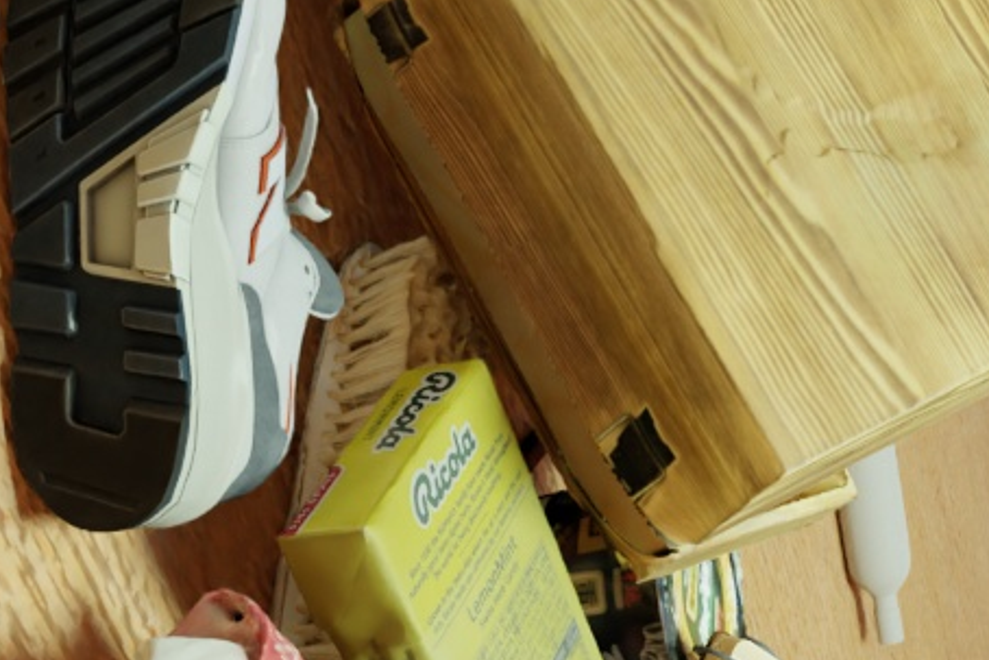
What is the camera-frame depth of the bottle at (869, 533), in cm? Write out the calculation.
Opposite edges: (865, 457), (890, 645)
Physical size across the line of sight ~ 15.5 cm
Size in pixels = sqrt((890 - 865)**2 + (645 - 457)**2) = 190 px
Focal length ~ 2000 px
Distance = focal length * physical size / size in pixels = 2000 * 15.5 / 190 = 163.2 cm
